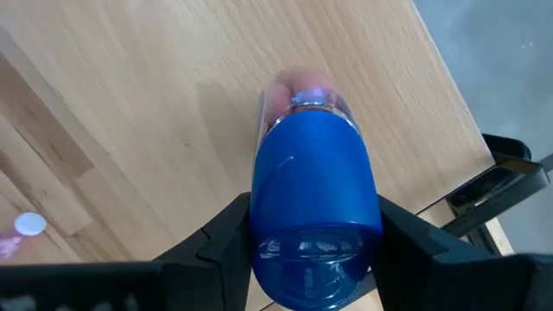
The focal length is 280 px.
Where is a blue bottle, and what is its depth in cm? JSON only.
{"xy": [315, 225], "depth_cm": 7.5}
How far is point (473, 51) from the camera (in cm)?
111.1
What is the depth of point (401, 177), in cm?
17.5
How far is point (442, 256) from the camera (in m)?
0.060
